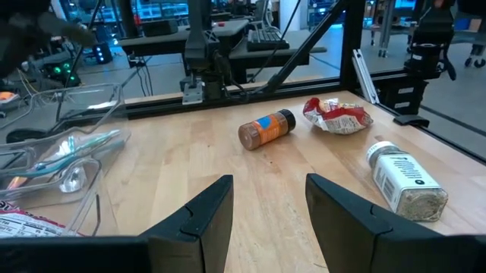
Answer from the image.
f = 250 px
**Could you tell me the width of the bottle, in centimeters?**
4.4 cm

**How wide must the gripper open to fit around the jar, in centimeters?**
5.6 cm

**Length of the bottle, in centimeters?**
10.9 cm

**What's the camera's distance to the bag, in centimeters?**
39.4 cm

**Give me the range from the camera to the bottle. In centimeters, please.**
41.9 cm

